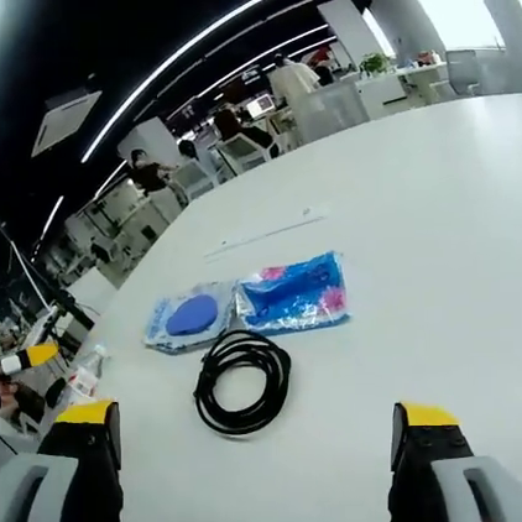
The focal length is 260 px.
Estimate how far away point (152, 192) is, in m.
3.428
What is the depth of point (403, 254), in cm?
26.2
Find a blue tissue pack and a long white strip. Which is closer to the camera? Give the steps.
Blue tissue pack: at (295, 297), depth ≈ 30.2 cm
Long white strip: at (135, 93), depth ≈ 316.6 cm
Compare the depths: 30.2 < 316.6
Closer to the camera: blue tissue pack
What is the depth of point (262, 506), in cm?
15.6
